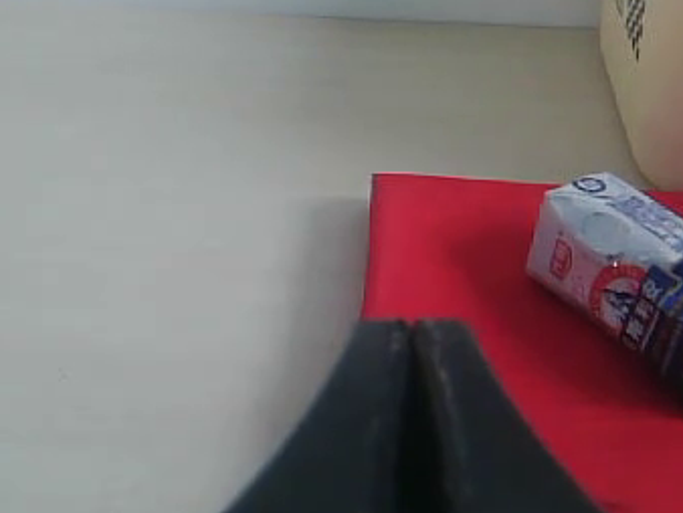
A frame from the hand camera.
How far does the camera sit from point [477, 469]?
Approx. 8.5 centimeters
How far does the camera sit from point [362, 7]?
Approx. 68.3 centimeters
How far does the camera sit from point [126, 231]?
Approx. 49.1 centimeters
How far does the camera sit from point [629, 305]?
Approx. 38.4 centimeters
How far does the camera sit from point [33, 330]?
Approx. 43.5 centimeters
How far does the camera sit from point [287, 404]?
Approx. 40.3 centimeters
